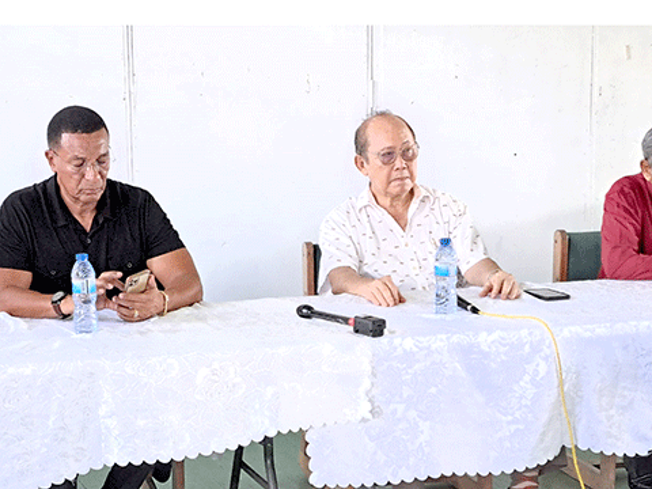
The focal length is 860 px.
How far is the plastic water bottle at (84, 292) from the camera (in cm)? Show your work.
Opposite edges: (82, 253), (86, 333)
Real size ≈ 21.0 cm
Size in the image = √((86 - 82)² + (333 - 253)²) = 80 px
Depth = focal length · real size / size in the image = 860 · 21.0 / 80 = 225.8 cm
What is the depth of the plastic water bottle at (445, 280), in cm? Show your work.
Opposite edges: (445, 237), (445, 314)
Real size ≈ 21.1 cm
Size in the image = 314 - 237 = 77 px
Depth = focal length · real size / size in the image = 860 · 21.1 / 77 = 235.7 cm
